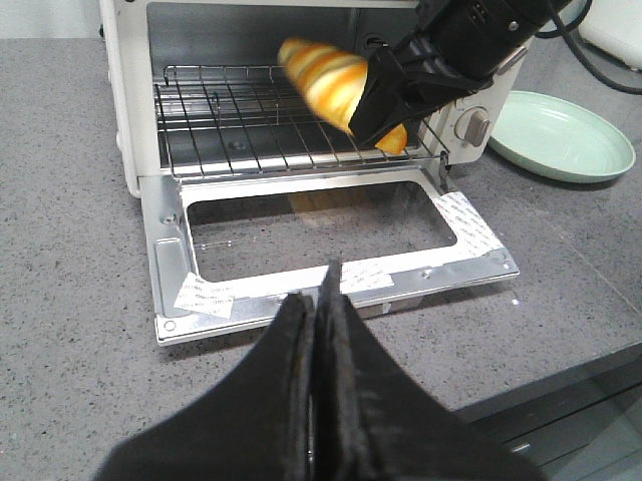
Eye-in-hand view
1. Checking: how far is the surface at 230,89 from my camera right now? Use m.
It's 0.572 meters away.
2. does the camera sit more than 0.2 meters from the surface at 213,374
Yes.
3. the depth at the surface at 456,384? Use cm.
The depth is 35.5 centimeters.
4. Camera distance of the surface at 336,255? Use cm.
Close to 43.6 centimeters.
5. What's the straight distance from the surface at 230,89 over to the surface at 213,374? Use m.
Close to 0.350 meters.
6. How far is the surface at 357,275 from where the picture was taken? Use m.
About 0.374 meters from the camera.
